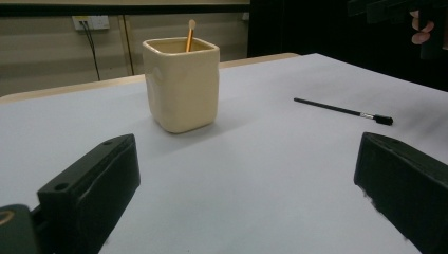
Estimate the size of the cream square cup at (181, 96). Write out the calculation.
Physical size ≈ 13.6 cm
Endpoints: (181, 37), (181, 131)
Apparent size = 131 − 37 = 94 px
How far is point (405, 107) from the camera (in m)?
0.42
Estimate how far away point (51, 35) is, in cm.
115.1
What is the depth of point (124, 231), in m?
0.19
